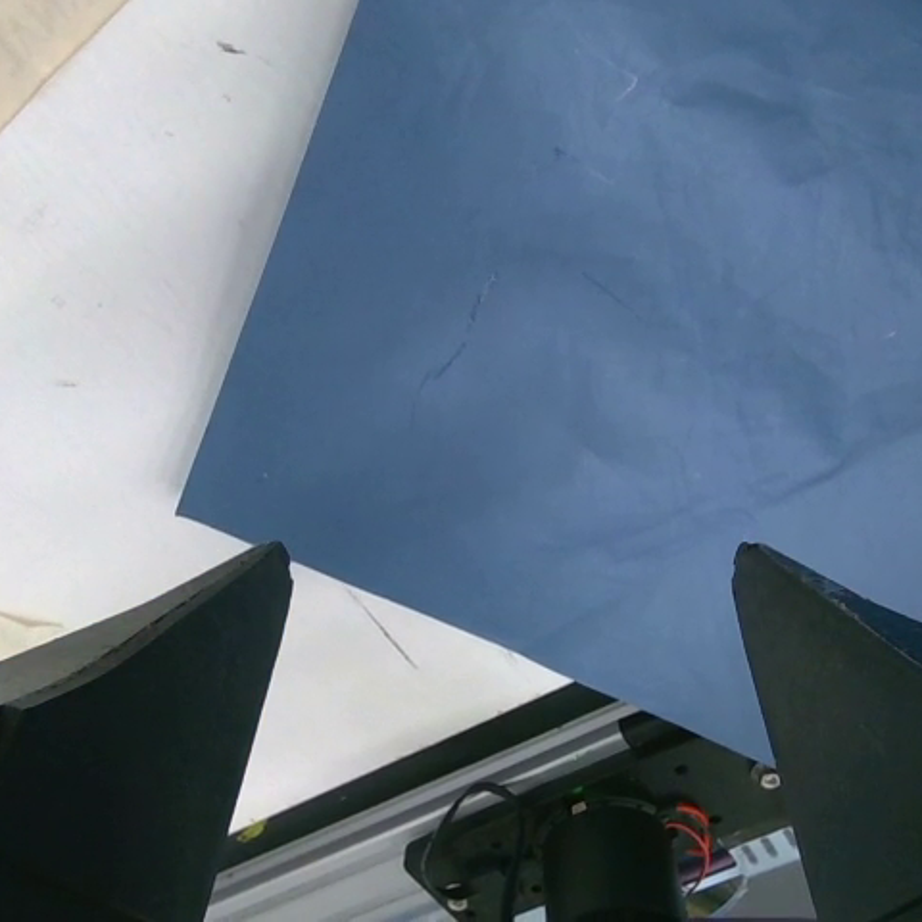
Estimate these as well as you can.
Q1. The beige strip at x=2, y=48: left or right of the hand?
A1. left

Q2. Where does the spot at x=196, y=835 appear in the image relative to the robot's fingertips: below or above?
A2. below

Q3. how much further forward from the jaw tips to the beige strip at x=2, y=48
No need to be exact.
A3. 150 mm

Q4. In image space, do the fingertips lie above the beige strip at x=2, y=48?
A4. no

